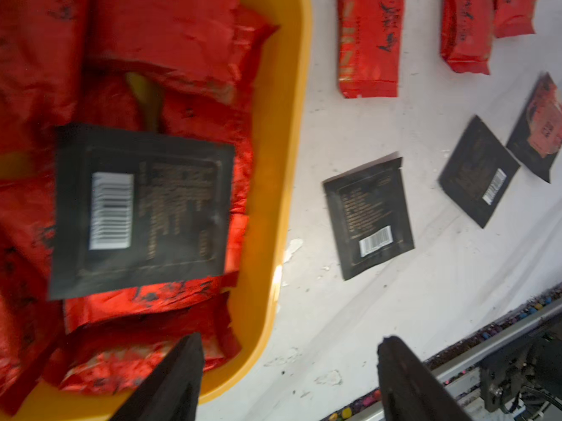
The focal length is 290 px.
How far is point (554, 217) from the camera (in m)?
0.36
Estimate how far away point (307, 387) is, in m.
0.27
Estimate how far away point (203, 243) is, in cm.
17.0
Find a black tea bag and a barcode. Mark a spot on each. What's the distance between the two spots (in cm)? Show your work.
Black tea bag: at (364, 193), depth ≈ 25.0 cm
Barcode: at (111, 204), depth ≈ 14.0 cm
Offset across the image ≈ 15.2 cm
Depth offset = 25.0 − 14.0 = 11.0 cm
Distance = √(offset across the image² + depth offset²) = √(15.2² + 11.0²) = 18.8 cm
